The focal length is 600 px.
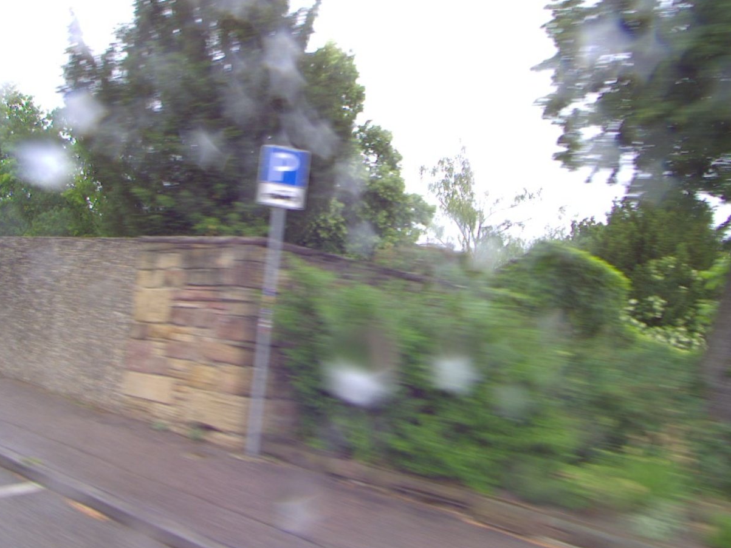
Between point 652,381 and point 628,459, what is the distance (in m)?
1.18

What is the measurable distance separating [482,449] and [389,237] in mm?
16771

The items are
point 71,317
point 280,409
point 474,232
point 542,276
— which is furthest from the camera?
point 474,232

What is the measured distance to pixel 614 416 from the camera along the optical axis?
6.35 meters

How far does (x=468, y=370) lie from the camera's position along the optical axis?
18.1 ft

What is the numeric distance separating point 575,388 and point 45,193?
27533 mm

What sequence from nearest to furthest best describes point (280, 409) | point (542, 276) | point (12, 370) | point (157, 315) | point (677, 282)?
1. point (280, 409)
2. point (157, 315)
3. point (12, 370)
4. point (542, 276)
5. point (677, 282)

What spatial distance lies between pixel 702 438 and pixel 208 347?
5236 mm

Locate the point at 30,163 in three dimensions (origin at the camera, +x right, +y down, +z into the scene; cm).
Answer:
(-1328, -424, 2300)

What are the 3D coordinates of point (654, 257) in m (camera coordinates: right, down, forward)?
(9.31, -0.46, 20.60)

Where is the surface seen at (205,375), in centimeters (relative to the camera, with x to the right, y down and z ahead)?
(-176, 107, 639)

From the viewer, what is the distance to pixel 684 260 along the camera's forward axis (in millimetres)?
18391

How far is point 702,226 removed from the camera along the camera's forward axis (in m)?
7.43

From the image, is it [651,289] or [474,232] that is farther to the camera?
[474,232]

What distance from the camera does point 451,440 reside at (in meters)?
5.68

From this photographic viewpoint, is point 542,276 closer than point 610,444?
No

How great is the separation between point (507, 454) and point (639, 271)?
15.2 metres

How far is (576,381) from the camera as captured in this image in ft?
21.2

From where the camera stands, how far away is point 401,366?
18.5ft

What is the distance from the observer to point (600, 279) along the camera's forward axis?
1202 centimetres

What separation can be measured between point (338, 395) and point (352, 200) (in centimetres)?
1732

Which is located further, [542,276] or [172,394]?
[542,276]

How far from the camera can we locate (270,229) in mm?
10046
